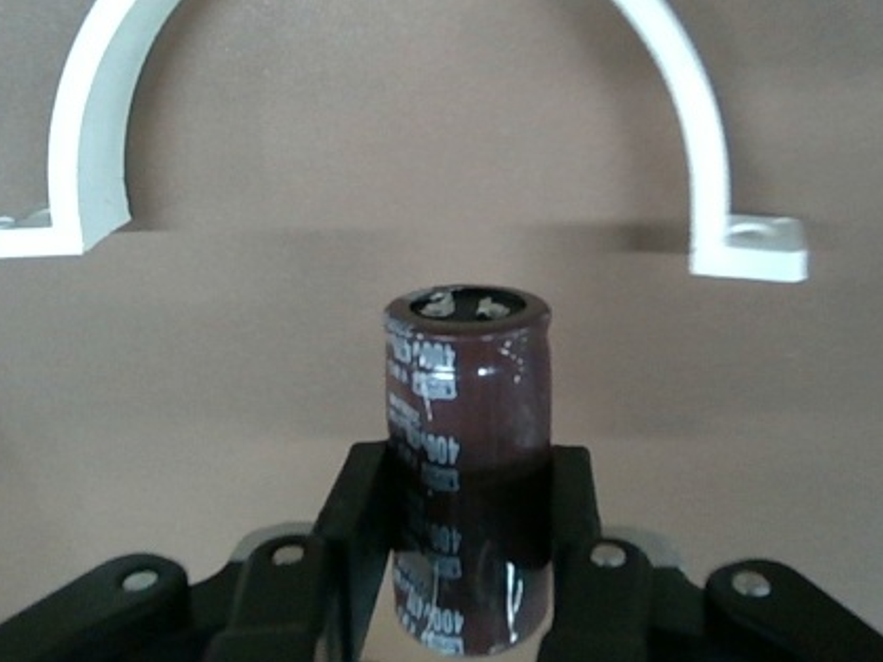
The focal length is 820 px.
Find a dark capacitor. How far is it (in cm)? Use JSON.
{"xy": [466, 488], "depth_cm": 13.7}
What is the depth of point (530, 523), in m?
0.141
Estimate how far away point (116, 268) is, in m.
0.225
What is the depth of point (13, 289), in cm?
22.9
